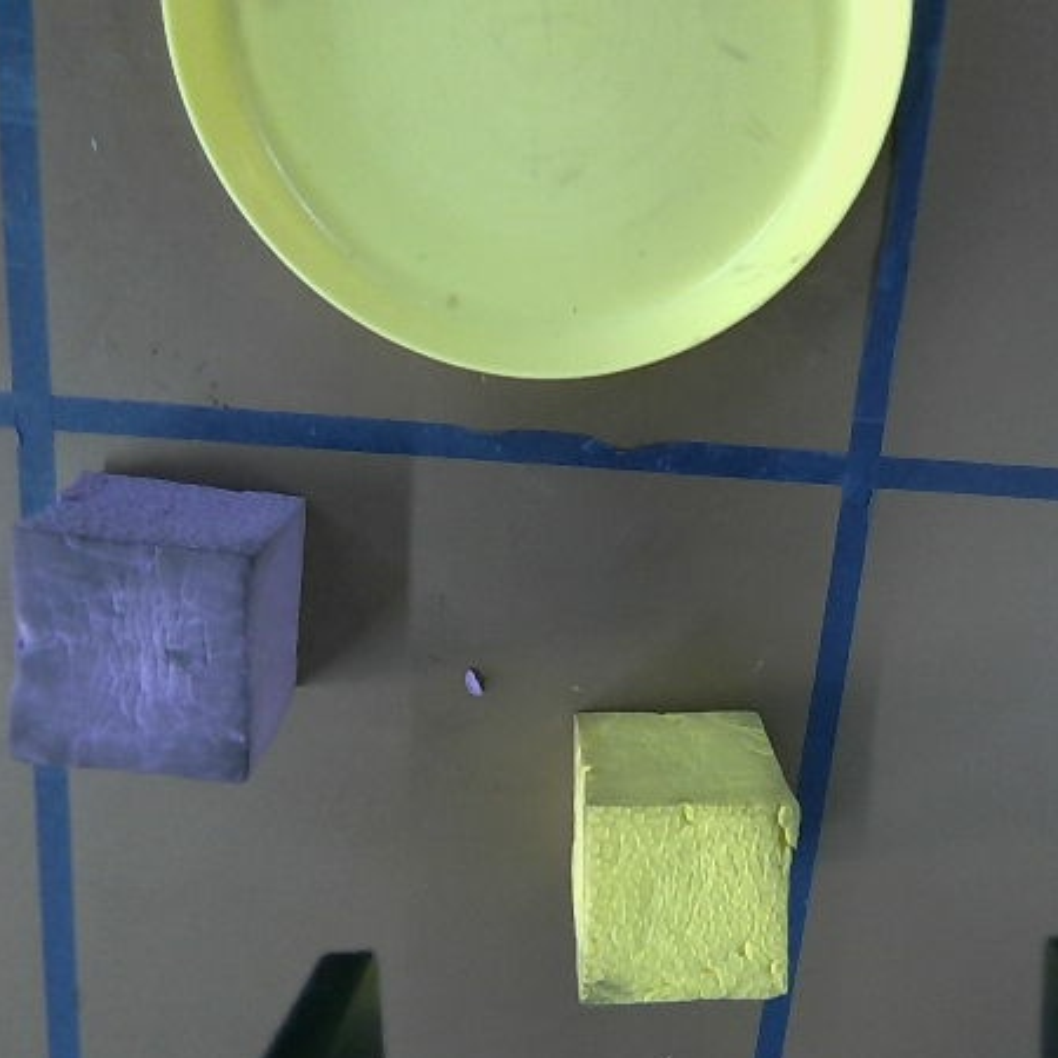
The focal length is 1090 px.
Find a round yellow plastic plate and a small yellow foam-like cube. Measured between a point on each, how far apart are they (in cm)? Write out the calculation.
Round yellow plastic plate: pixel (539, 165), depth ≈ 29.4 cm
Small yellow foam-like cube: pixel (682, 859), depth ≈ 29.1 cm
Offset across the image ≈ 19.1 cm
Depth offset = 29.4 − 29.1 = 0.3 cm
Straight-line distance = √(offset across the image² + depth offset²) = √(19.1² + 0.3²) = 19.1 cm
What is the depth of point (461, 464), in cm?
31.8
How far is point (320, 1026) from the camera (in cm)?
12.3
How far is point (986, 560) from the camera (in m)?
0.341
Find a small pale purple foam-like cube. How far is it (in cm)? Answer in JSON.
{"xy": [151, 624], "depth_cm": 26.3}
